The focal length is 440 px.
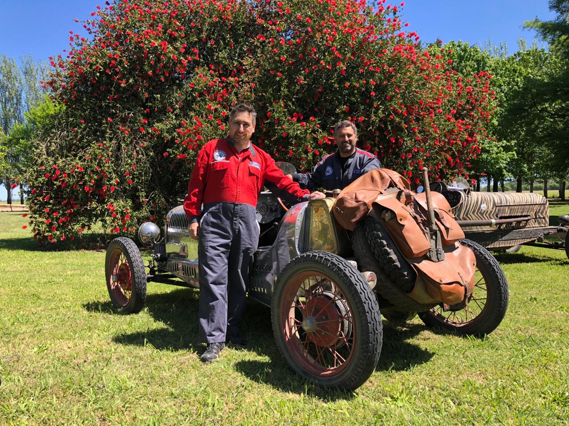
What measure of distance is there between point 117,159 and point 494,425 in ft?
31.1

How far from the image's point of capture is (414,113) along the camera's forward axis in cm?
870

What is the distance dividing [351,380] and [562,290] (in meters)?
4.04

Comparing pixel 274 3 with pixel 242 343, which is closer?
pixel 242 343

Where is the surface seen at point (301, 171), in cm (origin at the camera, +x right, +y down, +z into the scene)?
(33, -83, 859)

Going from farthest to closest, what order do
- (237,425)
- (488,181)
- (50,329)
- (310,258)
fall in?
(488,181), (50,329), (310,258), (237,425)

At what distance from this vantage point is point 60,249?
10.8 meters

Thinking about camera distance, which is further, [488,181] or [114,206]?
[488,181]

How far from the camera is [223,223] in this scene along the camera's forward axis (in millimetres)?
3396

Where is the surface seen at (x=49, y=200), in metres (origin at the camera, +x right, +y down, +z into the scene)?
(-5.31, -0.28, 9.86)

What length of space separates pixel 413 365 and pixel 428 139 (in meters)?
7.04

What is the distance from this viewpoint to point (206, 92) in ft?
32.2

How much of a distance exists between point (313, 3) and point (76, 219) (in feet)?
23.2

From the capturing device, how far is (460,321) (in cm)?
383

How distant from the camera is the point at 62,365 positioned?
3.01 m

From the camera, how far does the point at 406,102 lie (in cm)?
865

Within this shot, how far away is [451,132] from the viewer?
31.4 ft

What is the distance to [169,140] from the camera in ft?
33.2

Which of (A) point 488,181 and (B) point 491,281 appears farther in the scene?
(A) point 488,181

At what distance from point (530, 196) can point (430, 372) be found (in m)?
5.63

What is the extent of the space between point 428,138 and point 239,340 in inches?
278

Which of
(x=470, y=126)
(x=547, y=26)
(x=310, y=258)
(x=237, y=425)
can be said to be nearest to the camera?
(x=237, y=425)

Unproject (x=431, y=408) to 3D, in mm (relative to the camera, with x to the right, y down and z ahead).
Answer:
(796, 1058, 2355)
